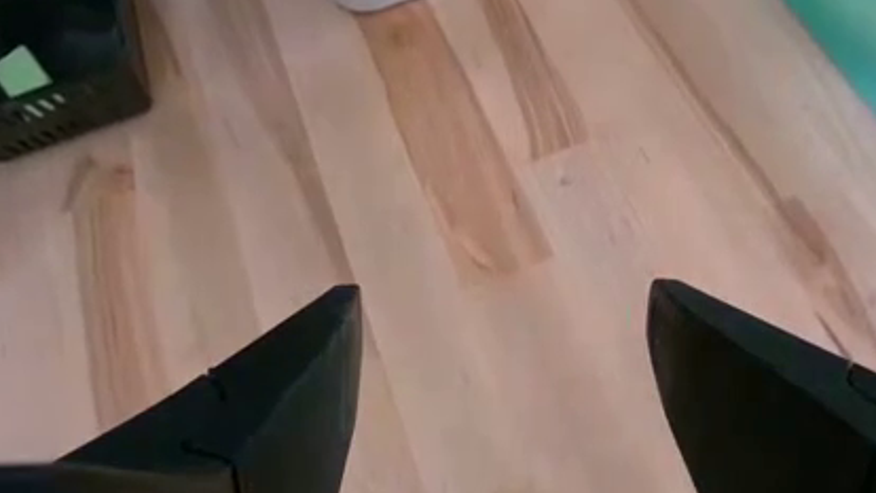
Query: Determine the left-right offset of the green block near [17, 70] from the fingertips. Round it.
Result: left 25cm
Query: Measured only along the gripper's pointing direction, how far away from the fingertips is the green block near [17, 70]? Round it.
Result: 27cm
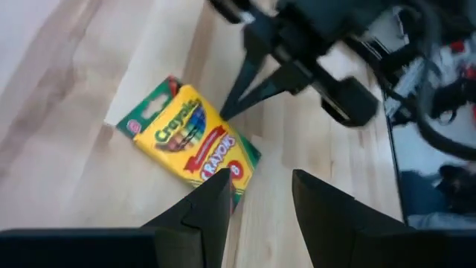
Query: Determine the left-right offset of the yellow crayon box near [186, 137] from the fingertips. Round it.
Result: left 5cm
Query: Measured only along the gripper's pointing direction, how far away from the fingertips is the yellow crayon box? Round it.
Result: 9cm
